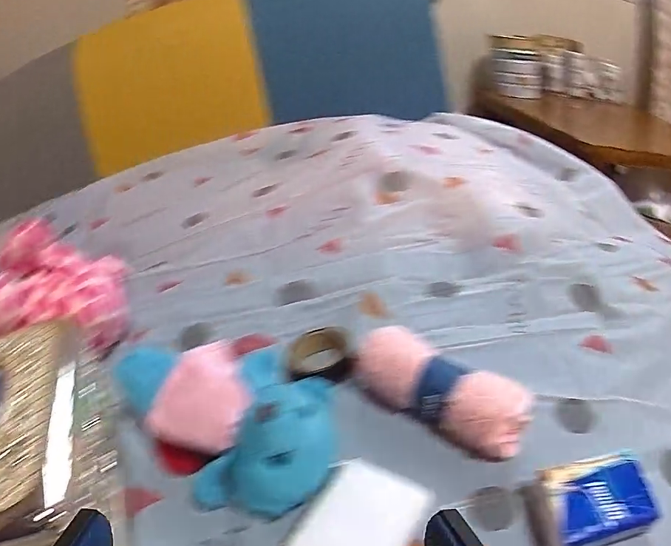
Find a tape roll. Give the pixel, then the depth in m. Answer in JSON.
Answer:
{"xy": [326, 354], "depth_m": 0.328}

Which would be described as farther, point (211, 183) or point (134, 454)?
point (211, 183)

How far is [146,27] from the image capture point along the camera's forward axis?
31.14 inches

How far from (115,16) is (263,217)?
841mm

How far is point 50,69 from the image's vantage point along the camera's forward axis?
0.791 m

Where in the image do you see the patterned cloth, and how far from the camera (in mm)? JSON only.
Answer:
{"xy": [426, 240], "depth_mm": 458}

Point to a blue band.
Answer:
(440, 391)

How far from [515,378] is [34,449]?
1.020 ft

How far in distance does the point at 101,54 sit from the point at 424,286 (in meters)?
0.833

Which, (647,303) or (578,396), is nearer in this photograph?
(578,396)

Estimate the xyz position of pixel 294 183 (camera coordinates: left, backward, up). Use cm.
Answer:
(5.0, -58.5, 11.8)

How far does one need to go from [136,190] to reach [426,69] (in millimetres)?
606

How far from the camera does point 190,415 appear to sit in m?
0.236

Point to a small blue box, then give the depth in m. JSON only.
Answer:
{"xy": [599, 506], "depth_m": 0.193}

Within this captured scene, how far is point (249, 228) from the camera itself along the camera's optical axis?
535 millimetres

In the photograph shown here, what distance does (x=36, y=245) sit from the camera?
0.315 meters

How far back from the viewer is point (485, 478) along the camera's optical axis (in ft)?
0.808

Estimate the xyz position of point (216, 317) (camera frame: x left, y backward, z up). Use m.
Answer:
(0.107, -0.399, -0.038)

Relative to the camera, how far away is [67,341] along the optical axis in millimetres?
242

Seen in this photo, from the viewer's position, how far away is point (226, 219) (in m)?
0.570

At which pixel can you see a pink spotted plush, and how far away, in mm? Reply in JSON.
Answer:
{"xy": [41, 291], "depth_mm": 317}

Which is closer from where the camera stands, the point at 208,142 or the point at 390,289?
the point at 390,289
